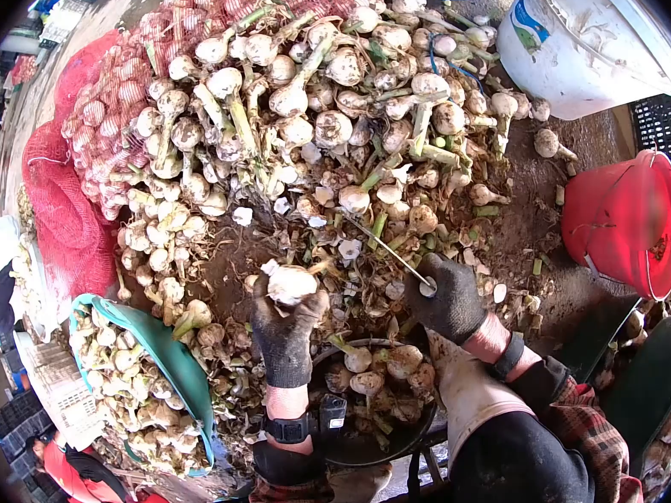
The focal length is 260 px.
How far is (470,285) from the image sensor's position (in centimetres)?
25.9

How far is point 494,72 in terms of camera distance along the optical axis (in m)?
0.37

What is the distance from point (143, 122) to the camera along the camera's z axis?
284mm

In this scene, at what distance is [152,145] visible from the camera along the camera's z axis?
30.1 cm

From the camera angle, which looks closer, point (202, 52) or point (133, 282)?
point (202, 52)

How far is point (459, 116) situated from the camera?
314 millimetres

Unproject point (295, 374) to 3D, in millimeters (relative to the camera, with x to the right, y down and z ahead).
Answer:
(-42, 127, 248)

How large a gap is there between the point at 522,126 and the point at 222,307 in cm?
72.9

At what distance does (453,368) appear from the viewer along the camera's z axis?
0.33 m

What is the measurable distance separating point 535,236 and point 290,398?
1.664ft

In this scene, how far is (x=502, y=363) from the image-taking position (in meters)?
0.23

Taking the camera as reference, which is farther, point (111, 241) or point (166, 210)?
point (111, 241)

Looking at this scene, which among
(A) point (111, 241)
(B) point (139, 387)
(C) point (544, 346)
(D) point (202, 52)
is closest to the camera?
(D) point (202, 52)

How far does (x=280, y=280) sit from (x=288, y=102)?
0.730ft

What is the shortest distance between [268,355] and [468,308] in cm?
22.1

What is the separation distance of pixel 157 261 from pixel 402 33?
0.58 meters

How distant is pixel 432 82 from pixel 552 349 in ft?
1.99

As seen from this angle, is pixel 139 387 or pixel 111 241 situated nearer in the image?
pixel 139 387

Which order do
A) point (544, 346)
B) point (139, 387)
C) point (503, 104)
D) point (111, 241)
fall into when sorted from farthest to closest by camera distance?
point (111, 241) → point (544, 346) → point (139, 387) → point (503, 104)

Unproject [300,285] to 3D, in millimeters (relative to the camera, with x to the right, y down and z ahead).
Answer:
(-36, 35, 270)

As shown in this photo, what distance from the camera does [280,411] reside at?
24.4 centimetres

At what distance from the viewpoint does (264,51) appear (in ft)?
0.83

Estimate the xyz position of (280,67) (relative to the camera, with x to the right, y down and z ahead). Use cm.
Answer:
(-7.6, -25.4, 29.0)
